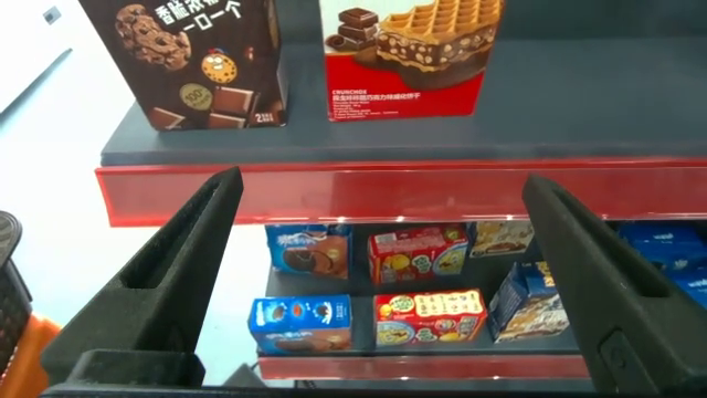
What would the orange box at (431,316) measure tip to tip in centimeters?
Approximately 14.2 cm.
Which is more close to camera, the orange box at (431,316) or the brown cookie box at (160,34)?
The brown cookie box, by the look of it.
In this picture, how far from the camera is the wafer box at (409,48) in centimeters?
19.8 cm, roughly.
